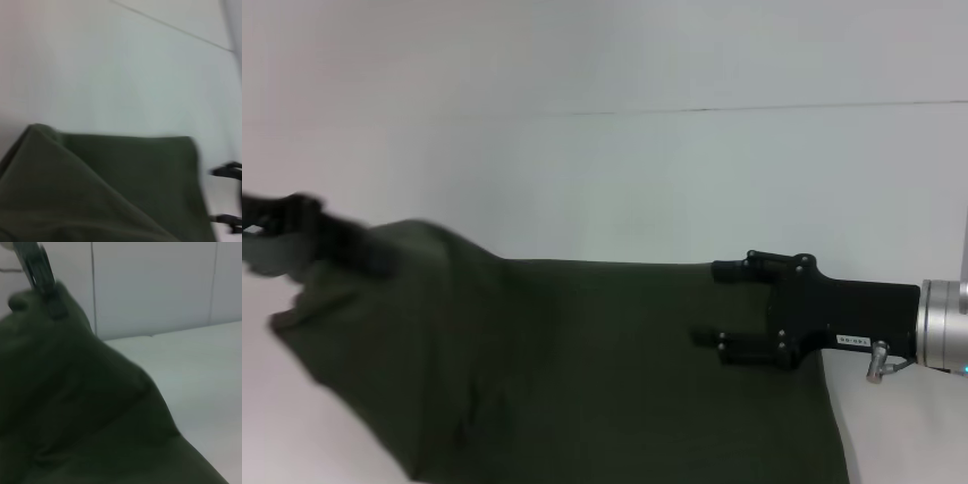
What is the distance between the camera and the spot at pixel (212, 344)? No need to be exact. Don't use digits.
Seventy-nine centimetres
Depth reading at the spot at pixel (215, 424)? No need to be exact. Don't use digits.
Forty-two centimetres
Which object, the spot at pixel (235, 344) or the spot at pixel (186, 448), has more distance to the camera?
The spot at pixel (235, 344)
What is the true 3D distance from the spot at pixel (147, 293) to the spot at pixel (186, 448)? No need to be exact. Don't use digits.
Fifty-nine centimetres
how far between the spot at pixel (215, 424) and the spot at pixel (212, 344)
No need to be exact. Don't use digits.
Forty centimetres
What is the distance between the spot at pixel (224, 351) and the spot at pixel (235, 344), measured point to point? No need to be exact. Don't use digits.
Seven centimetres
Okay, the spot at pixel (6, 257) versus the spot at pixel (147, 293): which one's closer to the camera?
The spot at pixel (6, 257)
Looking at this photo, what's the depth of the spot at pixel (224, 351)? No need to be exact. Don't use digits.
Seventy-three centimetres
